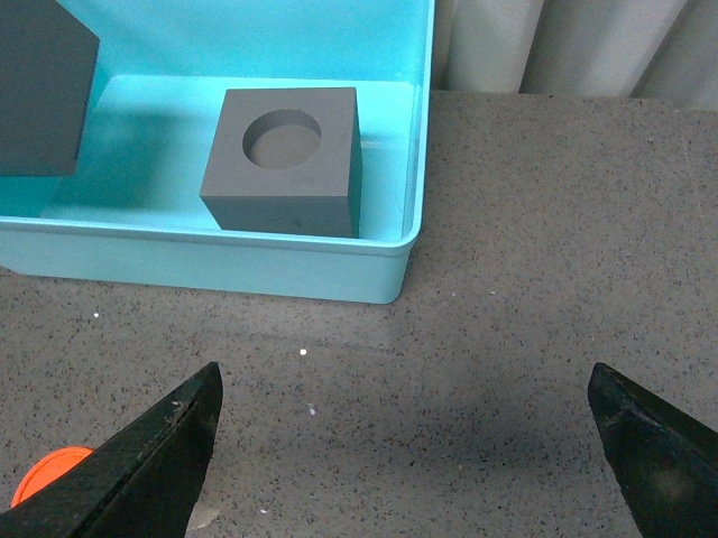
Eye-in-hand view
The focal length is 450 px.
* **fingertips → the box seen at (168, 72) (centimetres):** 44
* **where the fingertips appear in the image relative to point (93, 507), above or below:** above
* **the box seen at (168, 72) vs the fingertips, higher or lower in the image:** higher
